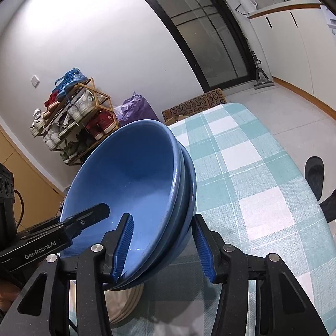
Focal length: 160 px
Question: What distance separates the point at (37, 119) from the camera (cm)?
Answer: 92.8 cm

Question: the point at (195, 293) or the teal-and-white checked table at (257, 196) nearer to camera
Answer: The point at (195, 293)

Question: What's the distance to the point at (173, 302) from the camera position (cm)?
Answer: 16.9 cm

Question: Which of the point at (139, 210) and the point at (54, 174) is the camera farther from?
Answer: The point at (54, 174)

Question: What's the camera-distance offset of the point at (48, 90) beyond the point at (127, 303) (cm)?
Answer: 87.6 cm

